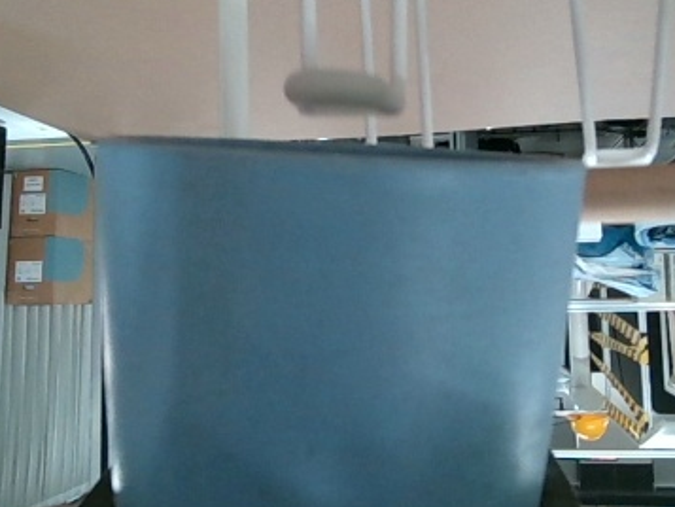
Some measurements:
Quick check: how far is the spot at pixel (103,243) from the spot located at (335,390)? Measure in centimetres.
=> About 4.1 centimetres.
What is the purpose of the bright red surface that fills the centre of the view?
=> The central surface is blue-grey, not red.
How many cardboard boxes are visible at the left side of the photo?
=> There are two cardboard boxes visible at the left side.
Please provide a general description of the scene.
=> A large, smooth object fills the middle of the view, with pale rods and a tan surface above it. Cardboard packaging is visible to the left, while shelving holding assorted items stands to the right. The setting appears to be an indoor workspace or storage area.
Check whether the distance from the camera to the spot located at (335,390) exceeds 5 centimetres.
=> Yes.
